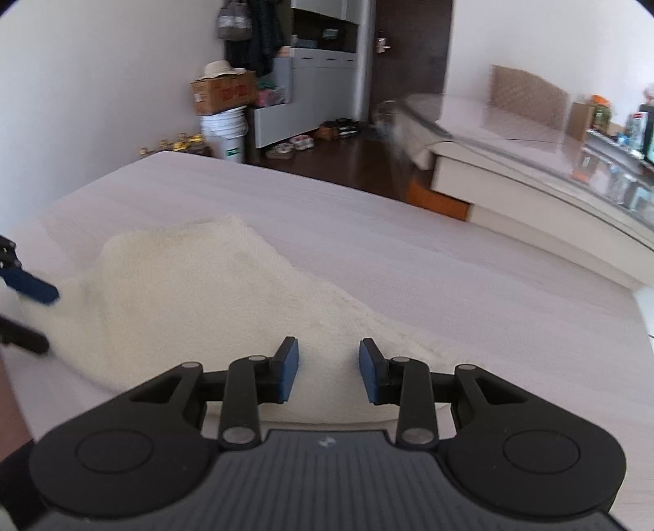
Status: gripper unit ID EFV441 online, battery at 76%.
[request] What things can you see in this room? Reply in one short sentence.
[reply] I can see a cream cloth on a pale table, black gripper jaws, a bucket, a box with a hat on it, shoes, cabinets and a dark door.
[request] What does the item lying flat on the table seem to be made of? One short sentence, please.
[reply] It seems to be made of soft, fuzzy fabric.
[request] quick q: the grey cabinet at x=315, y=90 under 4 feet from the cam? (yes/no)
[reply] no
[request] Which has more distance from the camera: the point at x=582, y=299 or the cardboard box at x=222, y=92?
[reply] cardboard box at x=222, y=92
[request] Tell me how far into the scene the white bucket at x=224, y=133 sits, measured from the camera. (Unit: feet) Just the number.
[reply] 6.1
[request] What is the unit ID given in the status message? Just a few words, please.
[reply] EFV441
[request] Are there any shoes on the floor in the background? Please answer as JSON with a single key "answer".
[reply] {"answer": "yes"}
